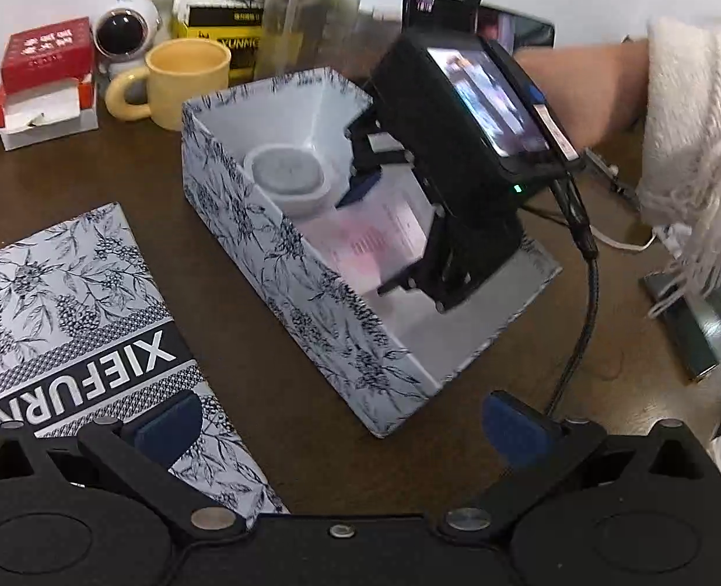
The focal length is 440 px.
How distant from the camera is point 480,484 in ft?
0.98

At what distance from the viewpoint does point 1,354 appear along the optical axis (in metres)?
0.21

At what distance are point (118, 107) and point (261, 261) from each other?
0.27m

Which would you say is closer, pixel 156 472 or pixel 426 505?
pixel 156 472

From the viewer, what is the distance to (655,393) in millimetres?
403

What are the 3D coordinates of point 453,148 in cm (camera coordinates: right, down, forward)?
(4.4, -6.7, 19.2)

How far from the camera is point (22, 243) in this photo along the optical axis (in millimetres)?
261

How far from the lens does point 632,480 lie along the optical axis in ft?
0.21

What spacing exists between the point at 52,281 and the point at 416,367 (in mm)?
255

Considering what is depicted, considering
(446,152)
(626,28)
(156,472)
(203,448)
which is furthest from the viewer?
(626,28)

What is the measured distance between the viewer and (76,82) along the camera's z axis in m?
0.35

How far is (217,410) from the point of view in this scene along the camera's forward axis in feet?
0.80

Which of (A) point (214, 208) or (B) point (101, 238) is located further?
(A) point (214, 208)

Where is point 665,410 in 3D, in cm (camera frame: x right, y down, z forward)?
(34.8, 13.3, 39.4)

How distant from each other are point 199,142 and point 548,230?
40.7cm

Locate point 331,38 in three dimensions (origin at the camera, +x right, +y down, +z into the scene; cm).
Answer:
(-3.2, -30.1, 45.2)

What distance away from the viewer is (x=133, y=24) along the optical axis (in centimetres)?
37.0

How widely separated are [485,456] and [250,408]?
0.18m

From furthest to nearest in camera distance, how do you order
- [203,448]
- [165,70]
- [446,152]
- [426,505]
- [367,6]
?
[367,6]
[165,70]
[426,505]
[203,448]
[446,152]

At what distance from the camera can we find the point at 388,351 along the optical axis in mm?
236

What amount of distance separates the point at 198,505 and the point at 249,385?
0.794 feet

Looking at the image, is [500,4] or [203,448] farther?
[500,4]

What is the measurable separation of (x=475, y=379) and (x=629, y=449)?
0.28 metres
